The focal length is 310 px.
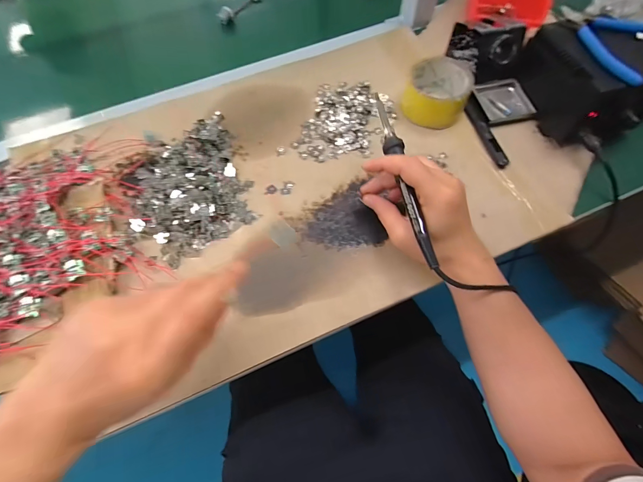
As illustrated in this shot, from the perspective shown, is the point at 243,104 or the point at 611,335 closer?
the point at 243,104

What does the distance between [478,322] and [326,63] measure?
456 millimetres

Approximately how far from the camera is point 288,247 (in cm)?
37.5

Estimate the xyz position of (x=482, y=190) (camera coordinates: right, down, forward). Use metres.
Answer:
(0.205, -0.065, 0.393)

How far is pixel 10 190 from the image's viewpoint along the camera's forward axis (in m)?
0.391

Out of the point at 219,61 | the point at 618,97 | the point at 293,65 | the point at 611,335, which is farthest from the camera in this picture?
the point at 611,335

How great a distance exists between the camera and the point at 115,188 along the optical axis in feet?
1.363

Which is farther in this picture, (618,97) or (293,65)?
(293,65)

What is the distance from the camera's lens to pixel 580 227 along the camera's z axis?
2.936 feet

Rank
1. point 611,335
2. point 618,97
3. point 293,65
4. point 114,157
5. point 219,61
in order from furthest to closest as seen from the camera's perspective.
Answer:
point 611,335 > point 219,61 > point 293,65 > point 114,157 > point 618,97

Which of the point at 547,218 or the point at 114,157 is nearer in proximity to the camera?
the point at 547,218

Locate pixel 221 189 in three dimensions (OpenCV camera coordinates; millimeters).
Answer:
(-128, -66, 398)

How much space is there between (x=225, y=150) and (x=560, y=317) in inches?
51.21

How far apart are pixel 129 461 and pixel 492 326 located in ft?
3.329

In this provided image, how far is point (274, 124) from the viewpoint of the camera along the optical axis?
45.5 centimetres

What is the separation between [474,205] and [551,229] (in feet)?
0.296

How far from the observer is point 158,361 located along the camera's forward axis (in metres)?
0.195

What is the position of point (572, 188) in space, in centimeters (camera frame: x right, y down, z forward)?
(31.8, -6.7, 38.8)

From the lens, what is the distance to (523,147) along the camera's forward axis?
0.414m

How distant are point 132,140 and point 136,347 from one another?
0.364 metres

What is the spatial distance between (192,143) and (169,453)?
0.949 meters

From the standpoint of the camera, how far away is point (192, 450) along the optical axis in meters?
0.955

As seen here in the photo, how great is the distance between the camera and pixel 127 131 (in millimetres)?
446
